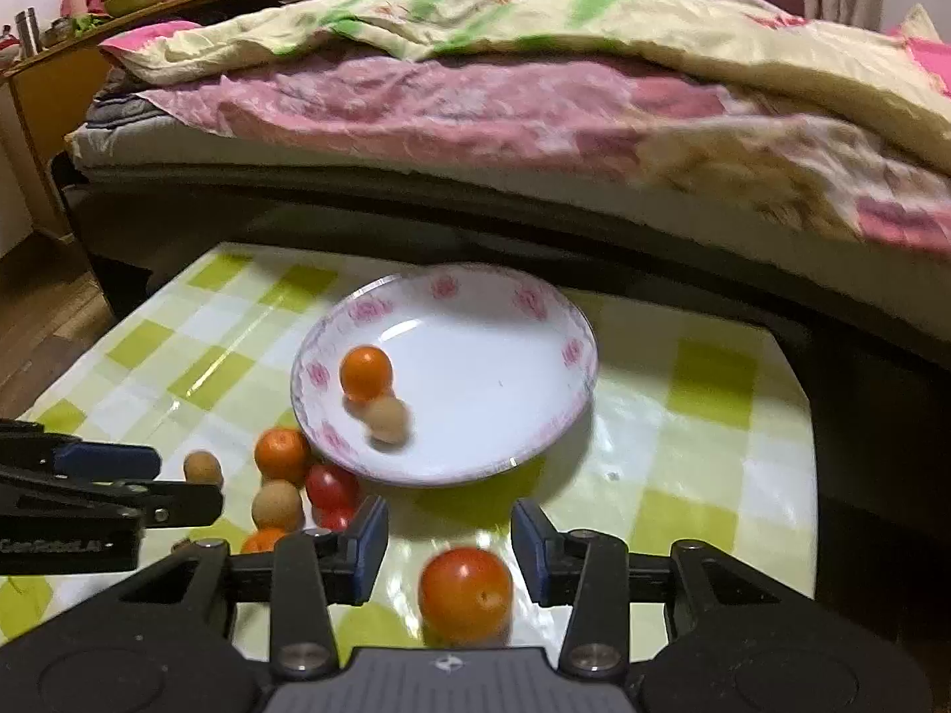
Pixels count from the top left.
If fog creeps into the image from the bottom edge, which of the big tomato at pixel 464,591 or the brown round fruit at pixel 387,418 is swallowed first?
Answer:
The big tomato
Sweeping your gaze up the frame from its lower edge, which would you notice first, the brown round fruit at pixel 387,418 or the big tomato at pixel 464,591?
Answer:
The big tomato
